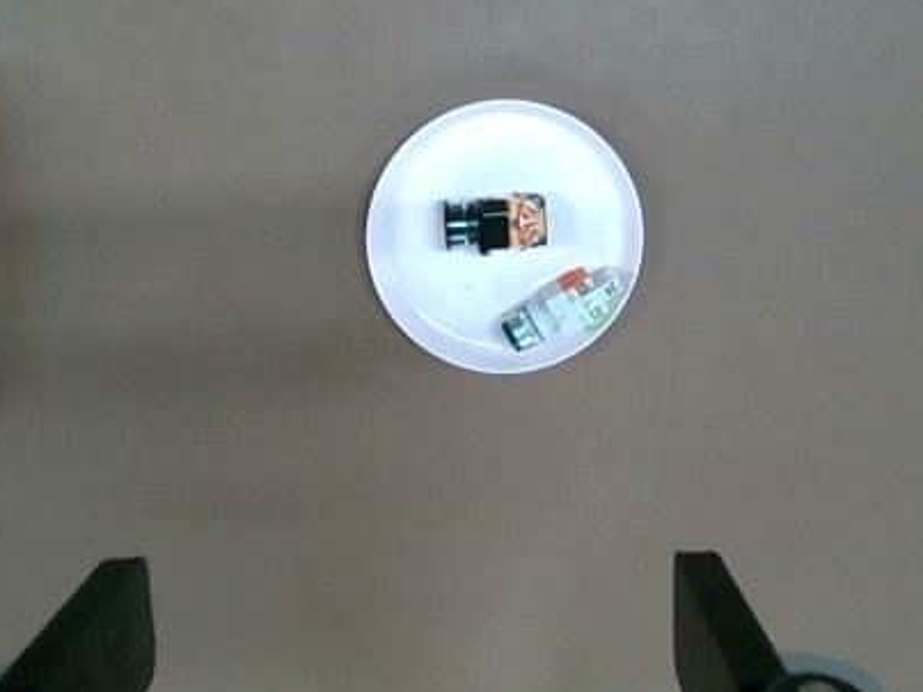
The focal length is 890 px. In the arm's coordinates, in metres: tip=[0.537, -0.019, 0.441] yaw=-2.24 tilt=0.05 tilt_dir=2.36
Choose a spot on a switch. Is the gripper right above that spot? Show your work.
Switch: at (559, 308)
Going straight down, the gripper lands at: (451, 228)
Gap right in the image: about 0.071 m
Gap up in the image: about -0.053 m
Image right, in the arm's axes = (cos(yaw), sin(yaw)) = (cos(-2.24), sin(-2.24)) = (-0.620, -0.784)
Image up, in the arm's axes = (-sin(yaw), cos(yaw)) = (0.784, -0.620)
Move = gap right * image right + gap up * image up = 0.071 * (-0.620, -0.784) + (-0.053) * (0.784, -0.620) = (-0.086, -0.023) m
Target = tip + move = (0.537, -0.019) + (-0.086, -0.023) = (0.451, -0.042) m
Length of the move = sqrt((-0.086)^2 + (-0.023)^2) = 0.089 m
Lined up (within 0.02 m)? 0.089 >= 0.02, so no
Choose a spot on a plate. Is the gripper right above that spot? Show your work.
Plate: at (417, 269)
Going straight down, the gripper lands at: (451, 228)
Gap right in the image: about -0.023 m
Gap up in the image: about -0.029 m
Image right, in the arm's axes = (cos(yaw), sin(yaw)) = (cos(-2.24), sin(-2.24)) = (-0.620, -0.784)
Image up, in the arm's axes = (-sin(yaw), cos(yaw)) = (0.784, -0.620)
Move = gap right * image right + gap up * image up = -0.023 * (-0.620, -0.784) + (-0.029) * (0.784, -0.620) = (-0.008, 0.036) m
Target = tip + move = (0.537, -0.019) + (-0.008, 0.036) = (0.529, 0.017) m
Length of the move = sqrt((-0.008)^2 + 0.036^2) = 0.037 m
Lined up (within 0.02 m)? 0.037 >= 0.02, so no
